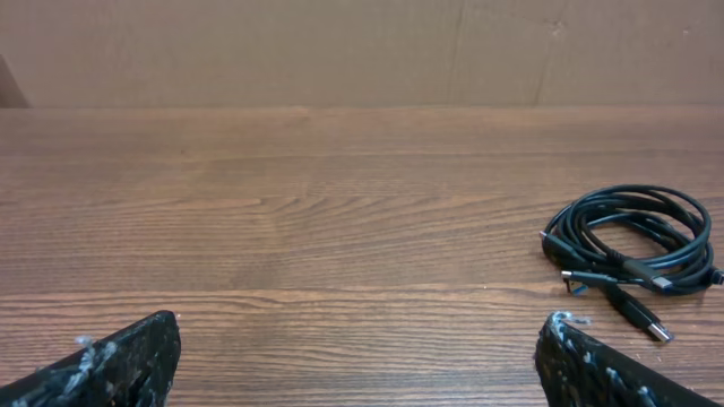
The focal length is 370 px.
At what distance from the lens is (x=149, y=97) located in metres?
0.573

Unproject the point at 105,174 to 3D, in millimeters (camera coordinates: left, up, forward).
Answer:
(297, 35, 419)

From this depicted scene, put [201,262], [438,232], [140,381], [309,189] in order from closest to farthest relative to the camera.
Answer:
1. [140,381]
2. [201,262]
3. [438,232]
4. [309,189]

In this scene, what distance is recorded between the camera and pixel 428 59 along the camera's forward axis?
55.5 cm

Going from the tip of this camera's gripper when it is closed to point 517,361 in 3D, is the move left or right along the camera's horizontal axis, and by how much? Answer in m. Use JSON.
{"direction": "right", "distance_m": 0.101}

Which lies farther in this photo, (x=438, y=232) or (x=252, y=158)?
(x=252, y=158)

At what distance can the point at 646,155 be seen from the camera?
0.464 m

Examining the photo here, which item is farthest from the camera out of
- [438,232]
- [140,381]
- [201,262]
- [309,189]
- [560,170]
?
[560,170]

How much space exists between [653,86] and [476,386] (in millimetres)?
621

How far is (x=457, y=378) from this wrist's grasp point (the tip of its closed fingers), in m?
0.165

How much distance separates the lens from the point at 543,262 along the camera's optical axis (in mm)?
310

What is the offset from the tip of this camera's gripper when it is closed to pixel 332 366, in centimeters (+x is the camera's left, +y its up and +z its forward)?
(1.9, -7.0, 13.9)

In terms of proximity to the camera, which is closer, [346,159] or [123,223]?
[123,223]

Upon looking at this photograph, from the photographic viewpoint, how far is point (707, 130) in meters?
0.524

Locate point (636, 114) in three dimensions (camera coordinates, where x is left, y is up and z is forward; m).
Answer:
(-0.426, 0.141, 0.568)

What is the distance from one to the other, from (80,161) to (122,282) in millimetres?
245

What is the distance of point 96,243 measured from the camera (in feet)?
1.068

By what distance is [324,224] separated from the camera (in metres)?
0.350

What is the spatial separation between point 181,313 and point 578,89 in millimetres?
636

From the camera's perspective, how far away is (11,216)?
356 millimetres

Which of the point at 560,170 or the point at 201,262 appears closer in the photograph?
the point at 201,262

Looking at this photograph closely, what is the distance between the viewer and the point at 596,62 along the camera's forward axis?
1.855ft

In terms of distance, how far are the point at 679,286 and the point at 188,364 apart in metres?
0.346

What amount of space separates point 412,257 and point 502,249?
82 mm

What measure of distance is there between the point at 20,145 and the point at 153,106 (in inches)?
6.83

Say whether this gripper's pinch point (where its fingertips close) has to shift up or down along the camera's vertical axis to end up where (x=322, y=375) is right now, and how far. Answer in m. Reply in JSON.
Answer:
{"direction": "down", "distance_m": 0.073}

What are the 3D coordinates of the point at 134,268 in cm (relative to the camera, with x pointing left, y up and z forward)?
(19.0, -5.3, 30.2)
